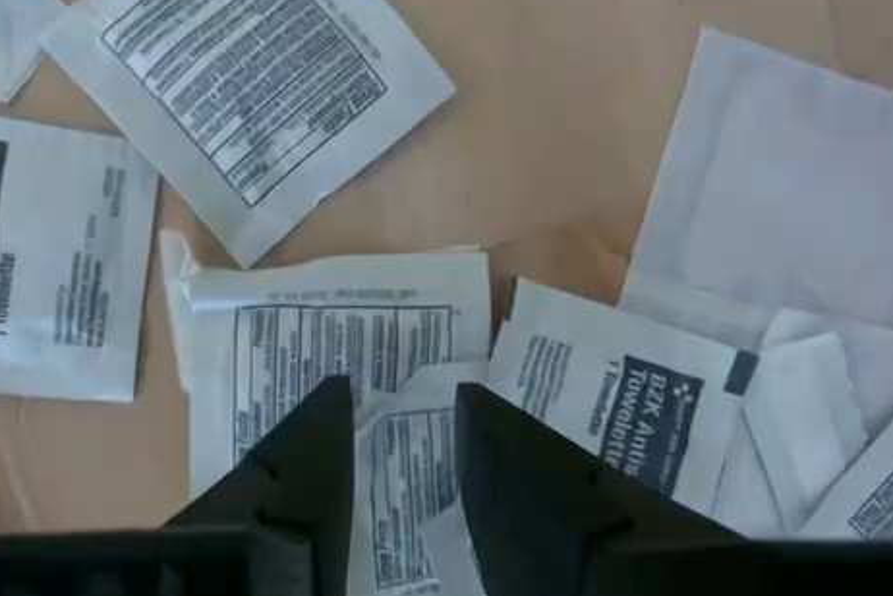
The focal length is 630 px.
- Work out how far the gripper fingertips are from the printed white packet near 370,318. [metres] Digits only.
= 0.020
